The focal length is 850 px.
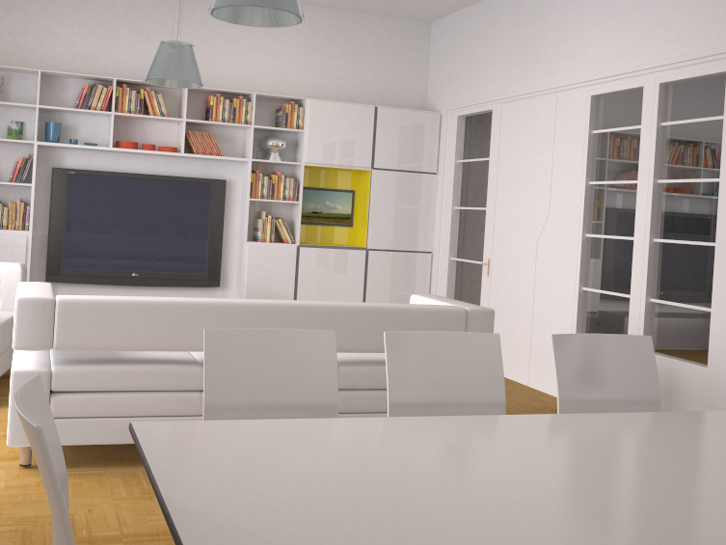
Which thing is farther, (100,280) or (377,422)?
(100,280)

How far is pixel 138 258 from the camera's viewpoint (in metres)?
8.17

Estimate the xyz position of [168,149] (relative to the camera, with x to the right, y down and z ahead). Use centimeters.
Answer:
(-186, -117, 802)

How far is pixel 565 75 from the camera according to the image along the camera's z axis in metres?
6.92

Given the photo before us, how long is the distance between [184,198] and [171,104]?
93 cm

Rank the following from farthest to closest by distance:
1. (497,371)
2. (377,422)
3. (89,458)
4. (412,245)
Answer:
(412,245) > (89,458) > (497,371) > (377,422)

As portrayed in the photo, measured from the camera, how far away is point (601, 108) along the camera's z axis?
656 cm

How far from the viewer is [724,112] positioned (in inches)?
211

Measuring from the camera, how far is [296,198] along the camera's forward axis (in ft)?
27.9

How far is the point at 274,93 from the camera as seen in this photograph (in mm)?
8681

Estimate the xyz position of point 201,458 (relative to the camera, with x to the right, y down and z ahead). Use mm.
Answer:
(-395, 455, 2111)

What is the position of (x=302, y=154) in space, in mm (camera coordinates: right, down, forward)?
(-608, -1178, 8491)

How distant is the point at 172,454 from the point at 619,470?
1.15 m

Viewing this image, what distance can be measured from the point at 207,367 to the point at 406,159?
6.26 metres

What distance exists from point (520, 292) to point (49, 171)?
4462 millimetres

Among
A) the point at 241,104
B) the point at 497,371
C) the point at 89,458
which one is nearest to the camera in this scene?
the point at 497,371

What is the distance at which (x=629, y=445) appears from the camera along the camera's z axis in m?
2.57

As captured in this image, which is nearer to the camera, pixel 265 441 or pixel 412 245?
pixel 265 441

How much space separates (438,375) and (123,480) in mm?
1814

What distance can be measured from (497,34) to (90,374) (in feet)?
17.4

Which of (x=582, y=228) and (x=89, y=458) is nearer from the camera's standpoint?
(x=89, y=458)

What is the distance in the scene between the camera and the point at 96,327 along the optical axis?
4.19 metres

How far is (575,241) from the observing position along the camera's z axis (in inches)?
266
